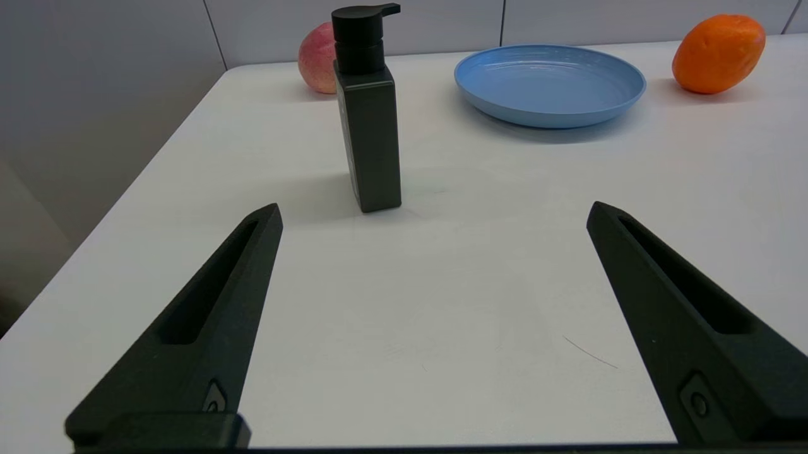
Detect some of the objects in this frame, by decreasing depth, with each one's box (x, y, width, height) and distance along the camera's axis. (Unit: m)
- blue plate: [454, 45, 192, 84]; 0.473 m
- red peach: [298, 21, 38, 73]; 0.455 m
- orange fruit: [672, 15, 94, 79]; 0.409 m
- black pump bottle: [331, 3, 70, 209]; 0.255 m

